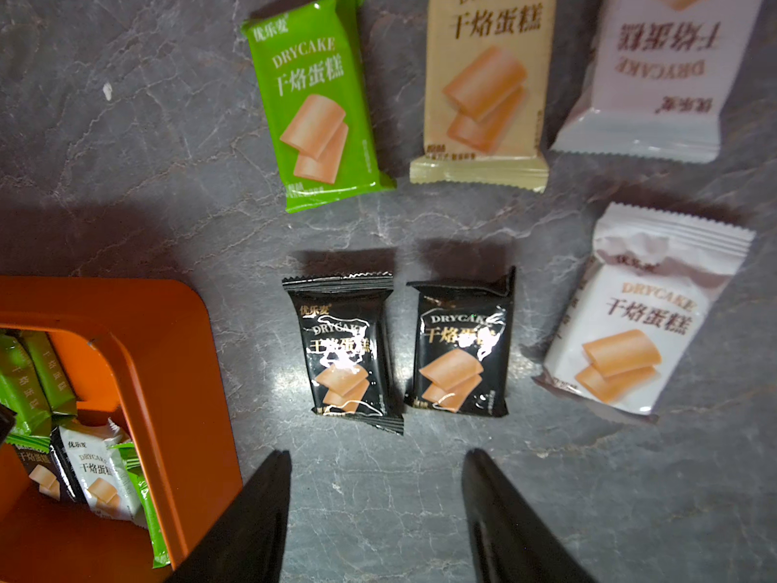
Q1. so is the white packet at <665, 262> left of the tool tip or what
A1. nope

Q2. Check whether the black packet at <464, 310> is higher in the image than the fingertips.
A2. yep

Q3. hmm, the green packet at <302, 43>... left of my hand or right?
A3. left

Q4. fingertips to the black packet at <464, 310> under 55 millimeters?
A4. nope

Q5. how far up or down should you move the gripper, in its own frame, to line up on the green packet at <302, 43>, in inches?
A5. up: 4 inches

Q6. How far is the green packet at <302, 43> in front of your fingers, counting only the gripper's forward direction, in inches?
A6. 4 inches

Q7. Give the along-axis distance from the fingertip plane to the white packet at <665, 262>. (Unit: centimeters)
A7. 6 centimeters

